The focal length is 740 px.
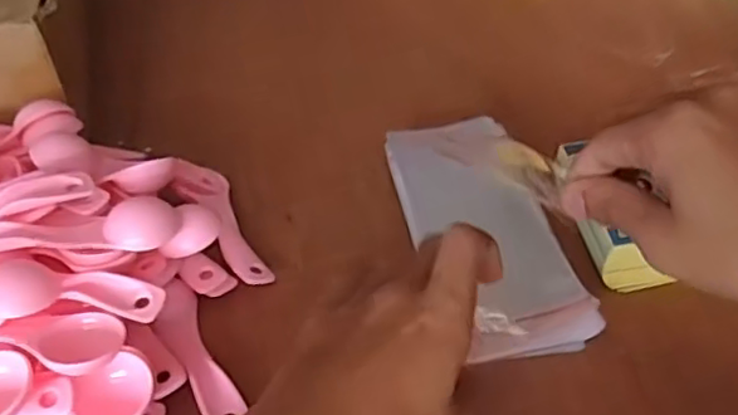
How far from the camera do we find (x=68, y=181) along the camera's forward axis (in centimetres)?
38.8

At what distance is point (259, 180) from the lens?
50.6 centimetres

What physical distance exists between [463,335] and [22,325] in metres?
0.198

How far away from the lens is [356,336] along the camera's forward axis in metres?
0.280

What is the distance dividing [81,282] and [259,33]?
347 mm

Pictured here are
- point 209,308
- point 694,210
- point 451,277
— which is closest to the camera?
point 694,210

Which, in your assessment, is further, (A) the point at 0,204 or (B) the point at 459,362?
(A) the point at 0,204

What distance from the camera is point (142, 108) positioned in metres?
0.570

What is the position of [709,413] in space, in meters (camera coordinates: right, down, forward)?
(0.167, 0.101, 0.353)

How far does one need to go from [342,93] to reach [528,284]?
0.822 feet

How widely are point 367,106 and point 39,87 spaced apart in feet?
0.741

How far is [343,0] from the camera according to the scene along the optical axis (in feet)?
2.228

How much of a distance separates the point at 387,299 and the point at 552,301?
0.129 m

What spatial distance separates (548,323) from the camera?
37.5cm

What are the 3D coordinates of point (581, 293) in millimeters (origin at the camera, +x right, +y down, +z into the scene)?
(113, 46, 385)

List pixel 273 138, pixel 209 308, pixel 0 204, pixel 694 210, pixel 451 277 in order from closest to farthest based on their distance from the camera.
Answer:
pixel 694 210 < pixel 451 277 < pixel 0 204 < pixel 209 308 < pixel 273 138

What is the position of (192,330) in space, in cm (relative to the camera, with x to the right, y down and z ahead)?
(-9.4, 6.6, 40.0)

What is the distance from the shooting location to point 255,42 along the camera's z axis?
0.638m

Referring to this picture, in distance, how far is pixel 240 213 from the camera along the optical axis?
1.558ft

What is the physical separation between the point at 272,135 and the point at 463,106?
0.479 feet

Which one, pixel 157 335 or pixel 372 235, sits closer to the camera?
pixel 157 335

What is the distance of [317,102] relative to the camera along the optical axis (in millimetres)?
575

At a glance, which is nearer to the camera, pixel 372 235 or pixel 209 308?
pixel 209 308
